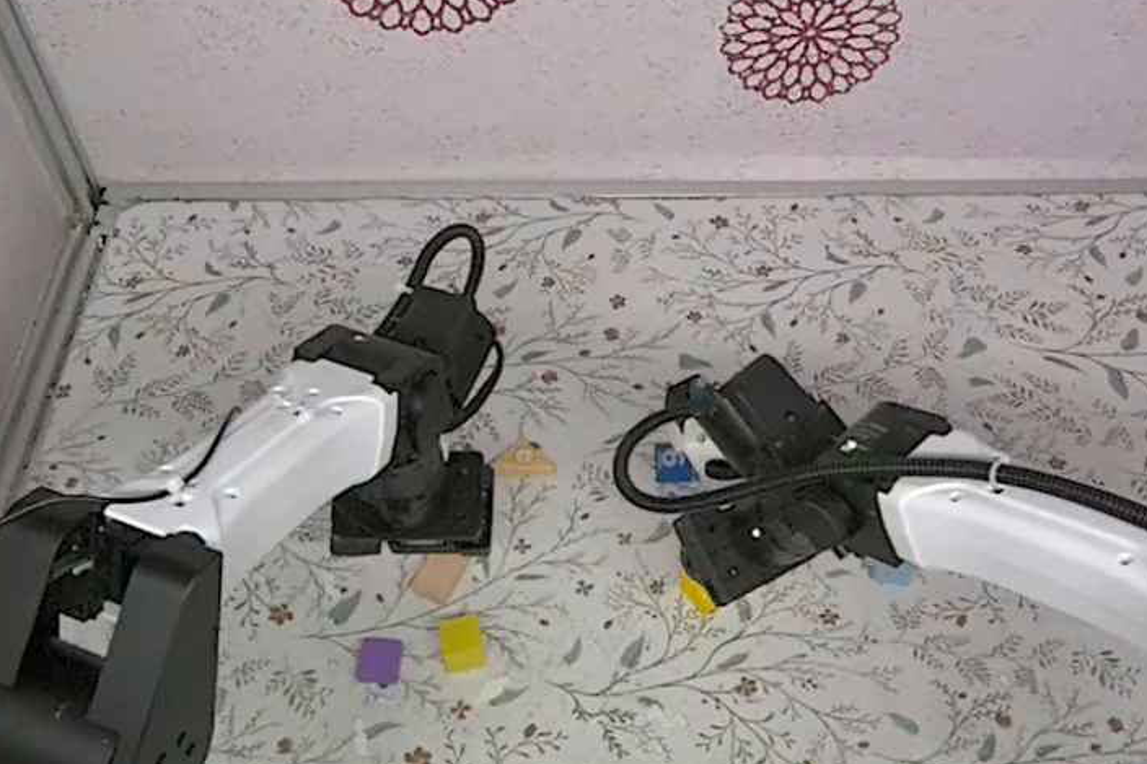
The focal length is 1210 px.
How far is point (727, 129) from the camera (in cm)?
124.2
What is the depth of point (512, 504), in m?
1.009
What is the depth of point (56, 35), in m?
1.132
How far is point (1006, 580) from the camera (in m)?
0.596
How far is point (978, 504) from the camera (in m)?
0.594
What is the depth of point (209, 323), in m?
1.133
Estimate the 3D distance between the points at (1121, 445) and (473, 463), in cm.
57.3
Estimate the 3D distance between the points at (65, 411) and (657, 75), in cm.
63.1
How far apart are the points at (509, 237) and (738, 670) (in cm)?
48.9
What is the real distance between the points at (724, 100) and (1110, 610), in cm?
76.5
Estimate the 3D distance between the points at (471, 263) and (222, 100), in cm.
44.9
